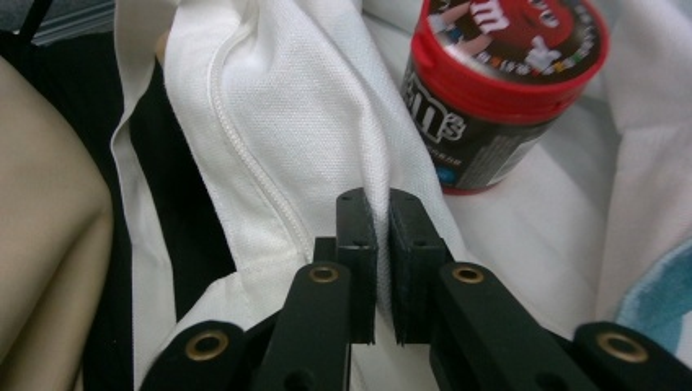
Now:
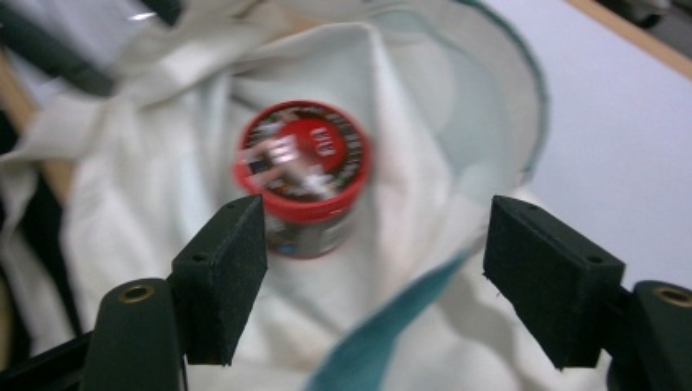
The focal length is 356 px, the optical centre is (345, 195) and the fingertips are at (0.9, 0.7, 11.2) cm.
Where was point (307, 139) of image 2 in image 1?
[522, 6]
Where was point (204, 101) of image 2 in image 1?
out of view
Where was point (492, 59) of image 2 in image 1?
out of view
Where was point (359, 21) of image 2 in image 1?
out of view
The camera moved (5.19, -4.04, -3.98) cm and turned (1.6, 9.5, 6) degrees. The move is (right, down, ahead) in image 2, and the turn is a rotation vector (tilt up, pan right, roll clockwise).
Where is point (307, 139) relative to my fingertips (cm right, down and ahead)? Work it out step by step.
Match in image 1: (522, 6)
Lens distortion: small
With the camera's turn undone = (522, 6) rotated by (-1.6, -9.5, -6) degrees = (433, 16)
Parallax in x = 433 - 307 = 126 px
Pixels from centre = 433 - 345 = 88 px
Depth = (focal length * move right - pixels from centre * move ahead) / parallax = (356 * 5.19 - 88 * (-3.98)) / 126 = (1847.64 - (-350.24)) / 126 = 2197.88 / 126 = 17.4 cm
Right of the camera = (x - centre x) * depth / focal length = (307 - 345) * 17.4 / 356 = -1.9 cm
Down from the camera = (y - centre y) * depth / focal length = (139 - 195) * 17.4 / 356 = -2.7 cm
Offset = (right, down, depth) - fingertips = (-1.9, -2.7, 17.4) - (0.9, 0.7, 11.2) = (-2.8, -3.4, 6.2) cm
If I closed now, would that point be between the fingertips? no
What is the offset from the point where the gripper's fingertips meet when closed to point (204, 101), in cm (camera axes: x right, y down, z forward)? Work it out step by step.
Match in image 1: out of view, so can't triangulate
Depth by eye: about 22.5 cm
Right of the camera = (x - centre x) * depth / focal length = (204 - 345) * 22.5 / 356 = -8.9 cm
Down from the camera = (y - centre y) * depth / focal length = (101 - 195) * 22.5 / 356 = -5.9 cm
Offset = (right, down, depth) - fingertips = (-8.9, -5.9, 22.5) - (0.9, 0.7, 11.2) = (-9.8, -6.6, 11.3) cm
If I closed now, would that point be between the fingertips? no
